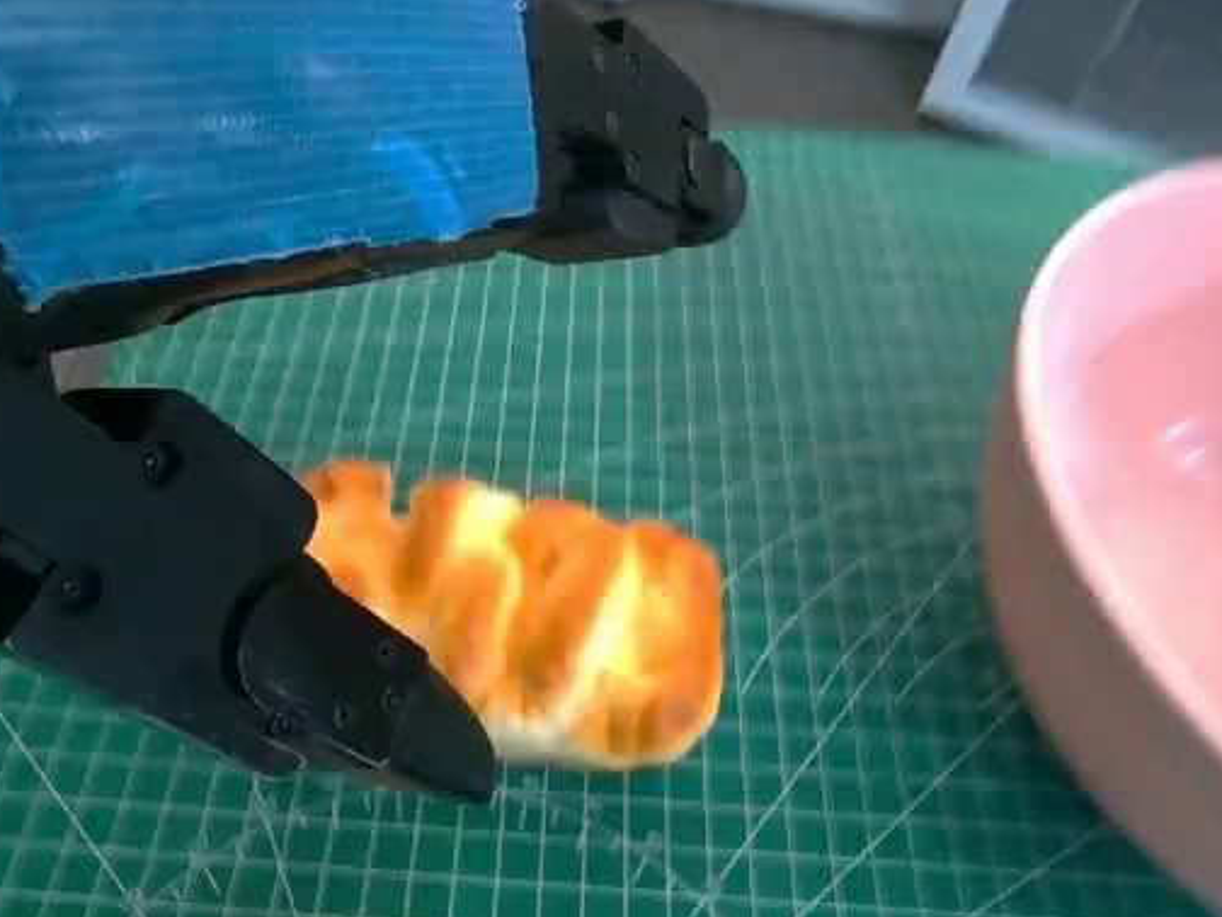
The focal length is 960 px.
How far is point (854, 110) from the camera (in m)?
1.596
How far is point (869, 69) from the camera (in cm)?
166.8
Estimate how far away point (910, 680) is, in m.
0.246
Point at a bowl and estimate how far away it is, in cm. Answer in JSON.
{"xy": [1152, 483], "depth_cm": 27.6}
